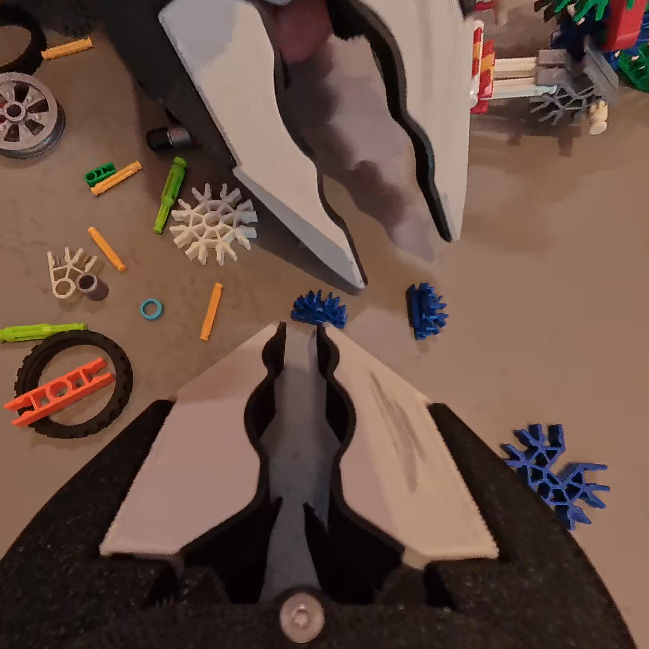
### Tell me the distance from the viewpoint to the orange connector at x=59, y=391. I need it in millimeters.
about 150 millimeters

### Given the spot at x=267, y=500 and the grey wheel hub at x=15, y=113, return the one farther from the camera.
the grey wheel hub at x=15, y=113

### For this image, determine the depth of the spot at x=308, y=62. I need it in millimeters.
about 213 millimeters

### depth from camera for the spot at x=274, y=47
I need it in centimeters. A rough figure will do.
about 12 centimeters

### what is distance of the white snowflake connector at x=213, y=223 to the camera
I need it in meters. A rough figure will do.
about 0.18 meters

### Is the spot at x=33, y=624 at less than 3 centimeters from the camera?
nope

